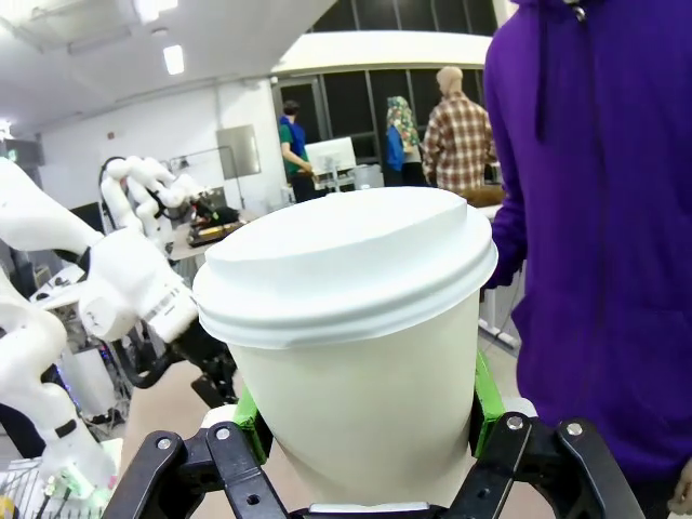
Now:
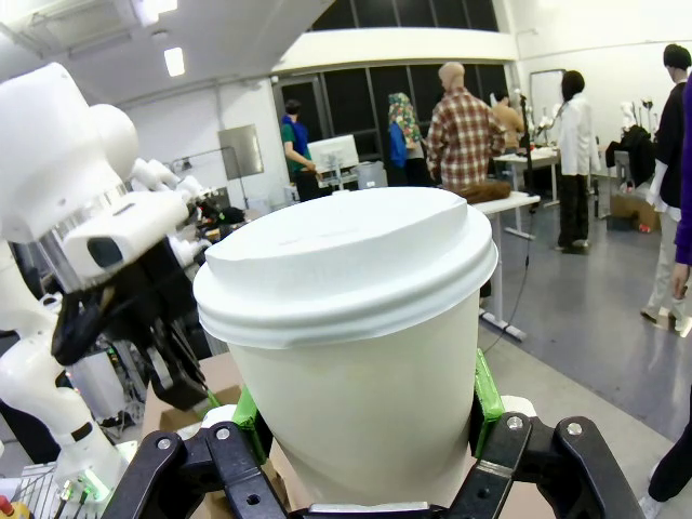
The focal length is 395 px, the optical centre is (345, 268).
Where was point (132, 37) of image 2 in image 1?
[131, 34]
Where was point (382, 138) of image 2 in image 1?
[380, 142]
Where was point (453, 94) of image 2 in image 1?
[450, 99]
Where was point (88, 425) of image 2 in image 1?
[72, 422]
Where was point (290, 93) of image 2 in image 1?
[288, 94]
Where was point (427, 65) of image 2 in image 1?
[426, 69]
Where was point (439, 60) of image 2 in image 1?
[438, 64]
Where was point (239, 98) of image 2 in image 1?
[238, 98]
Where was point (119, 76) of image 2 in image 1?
[118, 72]
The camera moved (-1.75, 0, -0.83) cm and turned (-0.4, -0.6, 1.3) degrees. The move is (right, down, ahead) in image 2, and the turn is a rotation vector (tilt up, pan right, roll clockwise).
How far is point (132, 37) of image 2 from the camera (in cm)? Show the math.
Same point in image 1: (131, 34)
Lens distortion: too large to triangulate
Estimated depth ~ 251.3 cm
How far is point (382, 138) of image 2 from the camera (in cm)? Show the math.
Same point in image 1: (380, 142)
Lens distortion: small
With the camera's turn undone = (380, 142) rotated by (0.4, 0.6, -1.3) degrees = (381, 138)
Disparity in x = 381 - 382 = -1 px, too small to triangulate
Estimated depth ~ 661.3 cm
